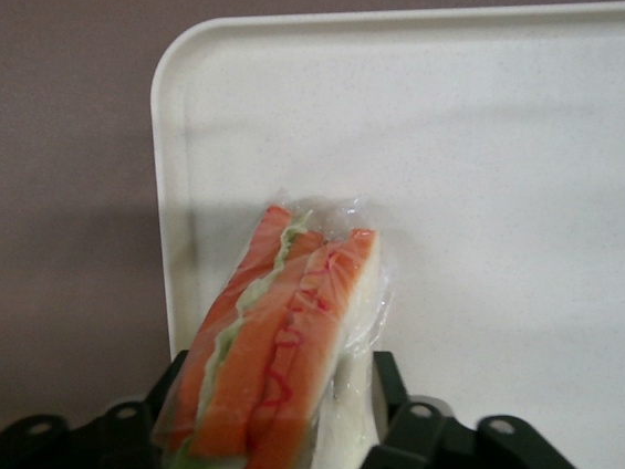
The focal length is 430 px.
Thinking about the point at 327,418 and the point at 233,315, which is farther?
the point at 327,418

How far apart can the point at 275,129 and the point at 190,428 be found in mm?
127

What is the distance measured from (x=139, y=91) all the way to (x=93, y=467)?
0.517ft

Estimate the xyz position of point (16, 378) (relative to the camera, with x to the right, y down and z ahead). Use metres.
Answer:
(-0.154, 0.075, 0.225)

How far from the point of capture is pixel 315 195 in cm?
19.5

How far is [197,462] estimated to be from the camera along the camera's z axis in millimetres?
105

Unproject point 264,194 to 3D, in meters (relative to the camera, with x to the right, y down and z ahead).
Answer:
(-0.022, -0.018, 0.197)

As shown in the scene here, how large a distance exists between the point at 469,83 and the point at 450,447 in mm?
145

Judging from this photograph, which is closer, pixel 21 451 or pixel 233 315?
pixel 21 451

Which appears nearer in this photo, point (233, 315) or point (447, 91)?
point (233, 315)

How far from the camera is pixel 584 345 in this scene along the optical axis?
0.644ft

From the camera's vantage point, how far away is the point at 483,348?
20.0cm

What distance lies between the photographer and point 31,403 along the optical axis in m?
0.227

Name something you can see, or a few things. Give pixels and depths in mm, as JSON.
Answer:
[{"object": "wrapped sandwich", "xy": [285, 348], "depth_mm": 124}]

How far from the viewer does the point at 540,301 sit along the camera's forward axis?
0.639 ft

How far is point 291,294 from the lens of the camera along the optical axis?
0.460 feet

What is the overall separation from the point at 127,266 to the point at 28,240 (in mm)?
51

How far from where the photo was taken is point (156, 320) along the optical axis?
0.214 metres
